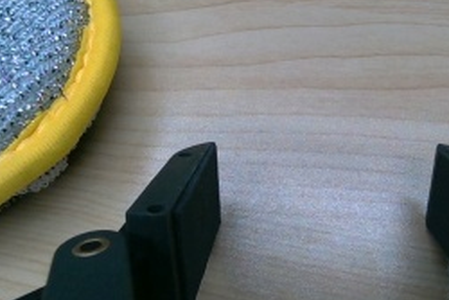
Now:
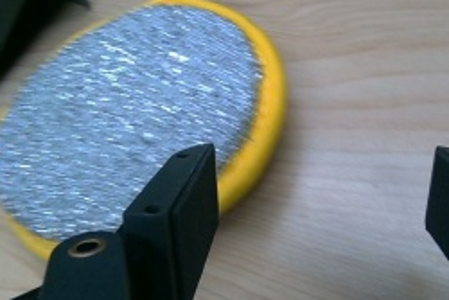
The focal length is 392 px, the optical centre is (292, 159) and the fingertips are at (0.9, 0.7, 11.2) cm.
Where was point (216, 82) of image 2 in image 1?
[15, 22]
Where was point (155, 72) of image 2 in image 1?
out of view
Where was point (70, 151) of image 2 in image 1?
out of view
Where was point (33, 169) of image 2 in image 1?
out of view
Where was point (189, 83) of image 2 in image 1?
out of view
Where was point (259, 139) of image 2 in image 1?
[74, 95]
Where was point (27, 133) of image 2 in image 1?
out of view
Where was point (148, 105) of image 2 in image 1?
out of view
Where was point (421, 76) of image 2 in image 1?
[293, 30]
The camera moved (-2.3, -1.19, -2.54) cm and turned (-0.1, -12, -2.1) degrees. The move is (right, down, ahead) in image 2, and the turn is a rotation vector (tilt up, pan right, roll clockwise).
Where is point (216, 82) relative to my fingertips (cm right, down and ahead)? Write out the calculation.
Same point in image 1: (15, 22)
Lens distortion: small
Without the rotation = (15, 22) rotated by (0.1, 12, 2.1) degrees = (128, 29)
Parallax in x = 128 - 216 = -88 px
Pixels from centre = 128 - 292 = -164 px
Depth = (focal length × move right - pixels from centre × move ahead) / parallax = (392 × (-2.3) - (-164) × (-2.54)) / (-88) = (-901.6 - 416.56) / (-88) = -1318.16 / (-88) = 15.0 cm
Right of the camera = (x - centre x) × depth / focal length = (216 - 292) × 15.0 / 392 = -2.9 cm
Down from the camera = (y - centre y) × depth / focal length = (82 - 159) × 15.0 / 392 = -2.9 cm
From the fingertips = (right, down, depth) - fingertips = (-2.9, -2.9, 15.0) - (0.9, 0.7, 11.2) = (-3.8, -3.6, 3.8) cm
Between the fingers? no
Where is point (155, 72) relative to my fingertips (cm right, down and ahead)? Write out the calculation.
Same point in image 1: out of view, so can't triangulate
Estimated depth ≈ 15.3 cm
Right of the camera = (x - centre x) × depth / focal length = (155 - 292) × 15.3 / 392 = -5.3 cm
Down from the camera = (y - centre y) × depth / focal length = (72 - 159) × 15.3 / 392 = -3.4 cm
From the fingertips = (right, down, depth) - fingertips = (-5.3, -3.4, 15.3) - (0.9, 0.7, 11.2) = (-6.2, -4.1, 4.1) cm
Between the fingers? no
